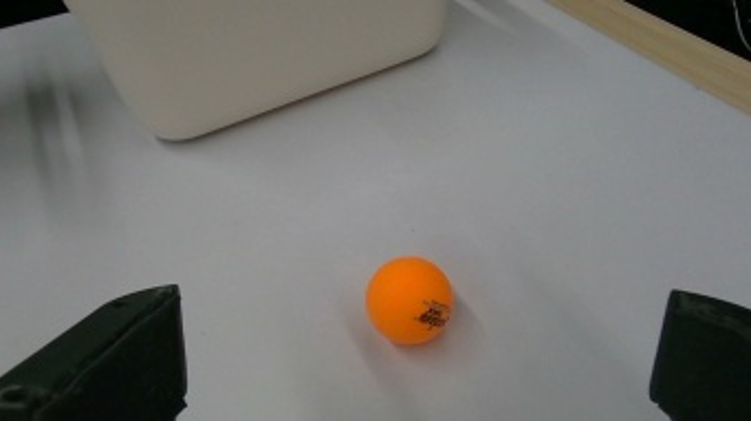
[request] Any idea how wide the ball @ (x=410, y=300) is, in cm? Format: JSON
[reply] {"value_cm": 3.9}
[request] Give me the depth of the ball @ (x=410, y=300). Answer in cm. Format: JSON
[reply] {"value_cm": 20.6}
